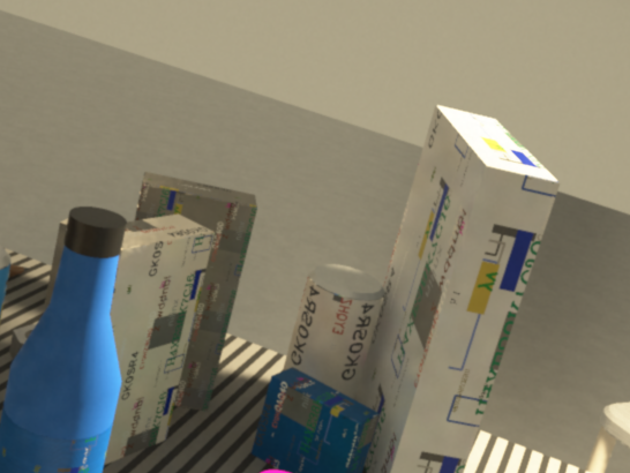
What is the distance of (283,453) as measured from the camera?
2.676ft

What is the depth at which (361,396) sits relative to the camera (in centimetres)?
91.8

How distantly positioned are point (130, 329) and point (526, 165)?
0.29 meters

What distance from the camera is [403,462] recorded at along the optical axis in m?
0.78

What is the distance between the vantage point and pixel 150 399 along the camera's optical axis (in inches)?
30.84

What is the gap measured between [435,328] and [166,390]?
207 millimetres

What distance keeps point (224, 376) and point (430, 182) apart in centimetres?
26.0

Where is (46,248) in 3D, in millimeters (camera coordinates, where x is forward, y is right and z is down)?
(2877, -715, 32)

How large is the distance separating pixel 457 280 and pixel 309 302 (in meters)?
0.19

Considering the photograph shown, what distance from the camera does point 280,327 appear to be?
9.100 feet

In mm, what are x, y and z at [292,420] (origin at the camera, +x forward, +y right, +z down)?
(807, -17, 138)

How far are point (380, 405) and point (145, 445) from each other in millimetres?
184

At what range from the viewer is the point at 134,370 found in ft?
2.47

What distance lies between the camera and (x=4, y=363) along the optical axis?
87.0 cm

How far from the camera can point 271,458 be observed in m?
0.82

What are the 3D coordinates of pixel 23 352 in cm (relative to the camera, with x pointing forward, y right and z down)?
(57.7, -15.6, 6.2)

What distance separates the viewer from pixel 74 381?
1.859 ft

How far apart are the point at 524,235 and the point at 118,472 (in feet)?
1.08
